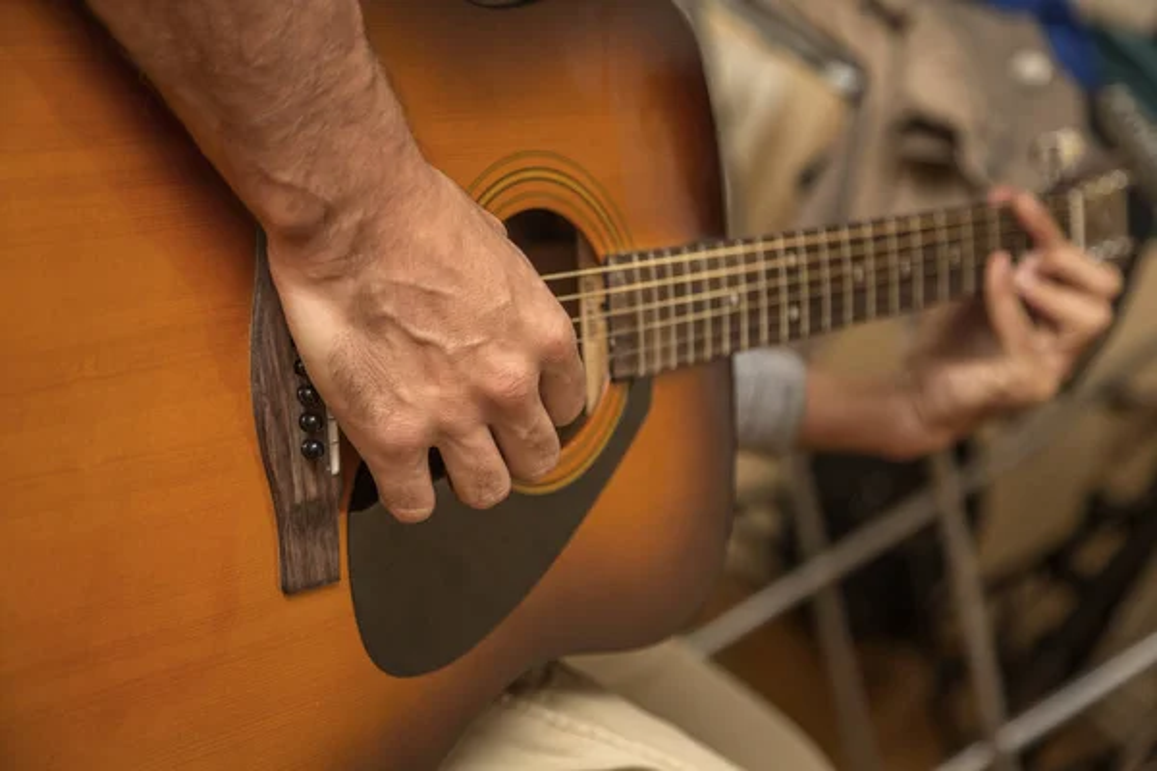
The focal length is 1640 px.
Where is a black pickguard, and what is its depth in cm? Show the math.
Location: (461, 558)
Edges: (361, 627), (646, 411)
Apparent size = √((646 − 361)² + (627 − 411)²) = 358 px
True size ≈ 15.9 cm
Distance from the camera = focal length × true size / apparent size = 1640 × 15.9 / 358 = 72.8 cm
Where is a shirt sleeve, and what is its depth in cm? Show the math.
Location: (770, 398)
Edges: (766, 451), (772, 349)
Apparent size = √((772 − 766)² + (451 − 349)²) = 102 px
True size ≈ 6.5 cm
Distance from the camera = focal length × true size / apparent size = 1640 × 6.5 / 102 = 104.5 cm
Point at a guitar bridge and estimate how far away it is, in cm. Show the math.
Location: (294, 448)
Edges: (259, 232), (317, 586)
Apparent size = √((317 − 259)² + (586 − 232)²) = 359 px
True size ≈ 14.7 cm
Distance from the camera = focal length × true size / apparent size = 1640 × 14.7 / 359 = 67.2 cm
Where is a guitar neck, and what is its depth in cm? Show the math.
Location: (801, 282)
Edges: (608, 324), (1082, 220)
Apparent size = √((1082 − 608)² + (324 − 220)²) = 485 px
True size ≈ 25.1 cm
Distance from the camera = focal length × true size / apparent size = 1640 × 25.1 / 485 = 84.9 cm
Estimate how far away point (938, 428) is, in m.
1.064
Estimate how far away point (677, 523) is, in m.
0.826
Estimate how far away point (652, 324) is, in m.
0.782
